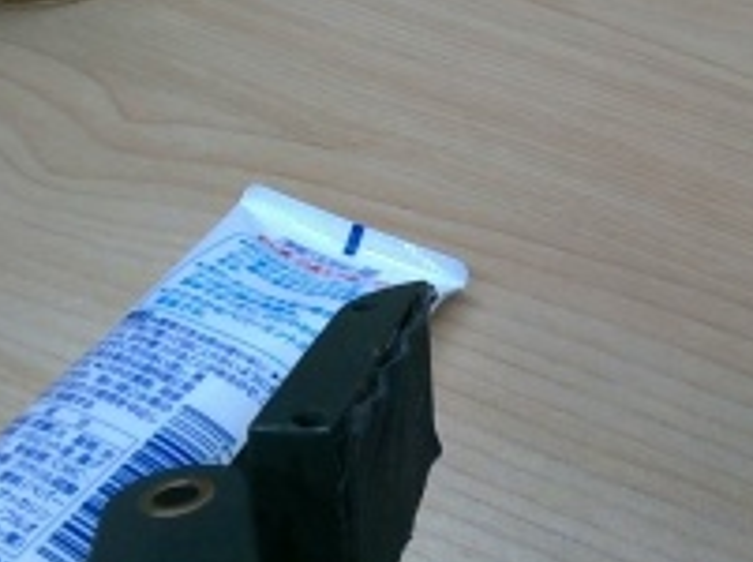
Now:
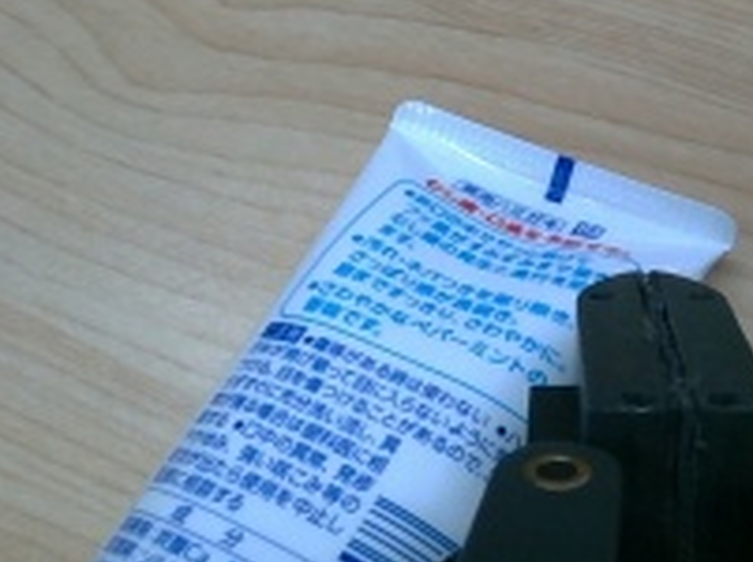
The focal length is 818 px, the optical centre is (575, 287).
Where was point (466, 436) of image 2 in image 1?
[250, 376]
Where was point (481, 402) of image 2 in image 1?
[264, 358]
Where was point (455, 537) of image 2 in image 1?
[231, 433]
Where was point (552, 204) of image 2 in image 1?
[347, 256]
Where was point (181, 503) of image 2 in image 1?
[52, 406]
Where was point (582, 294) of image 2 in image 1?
[347, 304]
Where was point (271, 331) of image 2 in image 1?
[129, 316]
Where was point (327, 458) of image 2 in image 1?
[154, 383]
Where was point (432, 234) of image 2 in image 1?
[254, 266]
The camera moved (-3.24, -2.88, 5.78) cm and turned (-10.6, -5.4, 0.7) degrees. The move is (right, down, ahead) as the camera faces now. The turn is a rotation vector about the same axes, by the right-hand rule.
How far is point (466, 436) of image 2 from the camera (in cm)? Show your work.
Match in image 1: (250, 376)
Lens distortion: small
Corrected for the turn = (250, 376) rotated by (10.6, 5.4, -0.7) degrees = (338, 227)
Disparity in y = 227 - 436 = -209 px
Pixels from centre = 227 - 287 = -60 px
Depth = (focal length * move down - pixels from centre * move ahead) / disparity = (818 * (-2.88) - (-60) * 5.78) / (-209) = (-2355.84 - (-346.8)) / (-209) = -2009.04 / (-209) = 9.6 cm
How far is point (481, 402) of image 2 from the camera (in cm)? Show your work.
Match in image 1: (264, 358)
Lens distortion: small
Corrected for the turn = (264, 358) rotated by (10.6, 5.4, -0.7) degrees = (349, 209)
Disparity in y = 209 - 402 = -193 px
Pixels from centre = 209 - 287 = -78 px
Depth = (focal length * move down - pixels from centre * move ahead) / disparity = (818 * (-2.88) - (-78) * 5.78) / (-193) = (-2355.84 - (-450.84)) / (-193) = -1905 / (-193) = 9.9 cm
